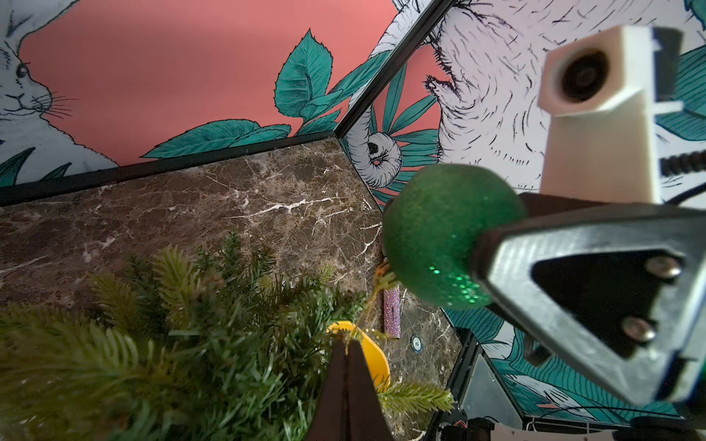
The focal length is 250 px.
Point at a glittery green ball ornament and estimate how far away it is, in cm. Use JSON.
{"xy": [439, 236], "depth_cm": 8.2}
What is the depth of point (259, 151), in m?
0.61
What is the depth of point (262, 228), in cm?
51.9
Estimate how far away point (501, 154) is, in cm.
57.1
